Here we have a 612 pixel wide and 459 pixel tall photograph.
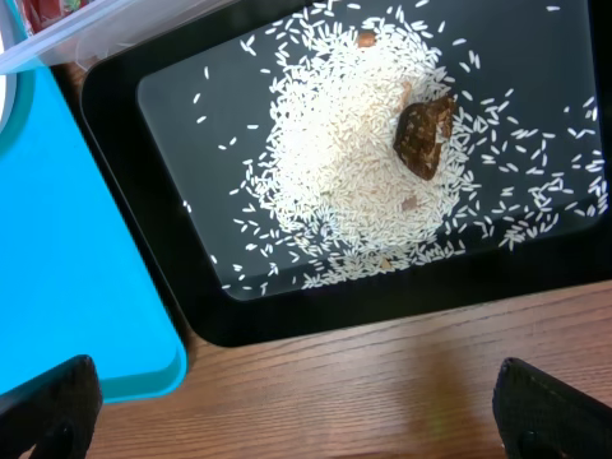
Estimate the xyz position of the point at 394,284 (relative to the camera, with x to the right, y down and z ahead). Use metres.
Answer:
(0.058, 0.036, 0.273)

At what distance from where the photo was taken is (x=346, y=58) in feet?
0.741

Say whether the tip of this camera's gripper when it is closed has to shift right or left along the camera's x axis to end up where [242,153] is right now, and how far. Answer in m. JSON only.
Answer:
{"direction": "left", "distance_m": 0.037}

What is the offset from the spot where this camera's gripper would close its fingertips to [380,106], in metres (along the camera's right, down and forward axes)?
(0.044, -0.102, 0.134)

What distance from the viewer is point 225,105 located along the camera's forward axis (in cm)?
24.7

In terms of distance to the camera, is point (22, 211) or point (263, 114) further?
point (22, 211)

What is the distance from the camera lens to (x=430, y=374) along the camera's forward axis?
304 mm

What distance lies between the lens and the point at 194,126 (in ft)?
0.836

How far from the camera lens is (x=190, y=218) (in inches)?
11.08

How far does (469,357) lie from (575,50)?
0.655 ft

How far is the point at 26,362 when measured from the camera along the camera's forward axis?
0.369m

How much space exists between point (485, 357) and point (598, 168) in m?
0.142

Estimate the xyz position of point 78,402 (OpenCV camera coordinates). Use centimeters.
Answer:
(-4.8, 3.6, 8.6)

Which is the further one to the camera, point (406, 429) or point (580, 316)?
point (406, 429)

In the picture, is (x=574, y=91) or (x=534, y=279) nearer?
(x=574, y=91)

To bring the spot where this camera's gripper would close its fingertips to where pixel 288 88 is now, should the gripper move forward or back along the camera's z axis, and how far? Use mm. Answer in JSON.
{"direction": "forward", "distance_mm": 142}

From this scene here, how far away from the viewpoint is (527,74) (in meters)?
0.216

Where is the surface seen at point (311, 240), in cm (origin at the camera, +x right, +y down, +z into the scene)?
(0.4, 0.7, 27.4)

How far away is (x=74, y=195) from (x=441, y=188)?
0.250 meters

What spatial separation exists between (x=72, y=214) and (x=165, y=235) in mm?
87

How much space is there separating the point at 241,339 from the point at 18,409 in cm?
22.2

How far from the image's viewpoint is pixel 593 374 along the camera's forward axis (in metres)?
0.283

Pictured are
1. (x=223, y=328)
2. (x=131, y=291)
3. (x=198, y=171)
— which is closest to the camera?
(x=198, y=171)

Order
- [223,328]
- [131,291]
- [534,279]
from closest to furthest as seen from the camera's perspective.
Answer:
[534,279] < [223,328] < [131,291]

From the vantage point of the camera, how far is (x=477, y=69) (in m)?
0.219

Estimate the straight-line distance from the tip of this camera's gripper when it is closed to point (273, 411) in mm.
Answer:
277

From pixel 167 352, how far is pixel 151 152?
169 mm
